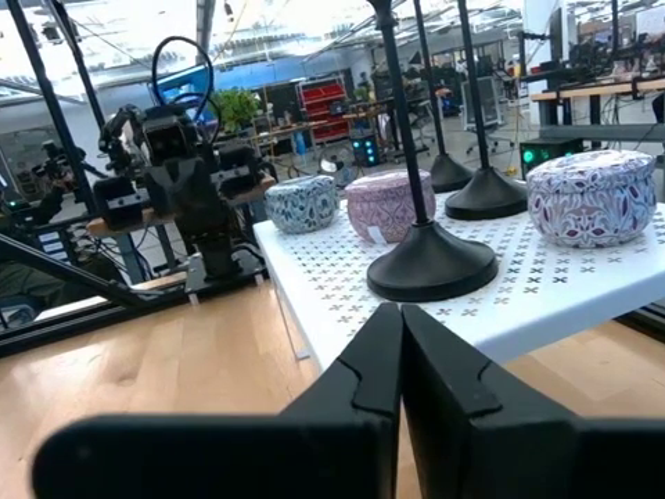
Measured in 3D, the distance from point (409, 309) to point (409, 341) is 16 mm.
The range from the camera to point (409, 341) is 85 mm.
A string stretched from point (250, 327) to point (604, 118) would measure 3852 mm.
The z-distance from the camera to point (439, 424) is 70 mm.
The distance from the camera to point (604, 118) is 3457 mm.
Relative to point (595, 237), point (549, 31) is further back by 3380 mm.
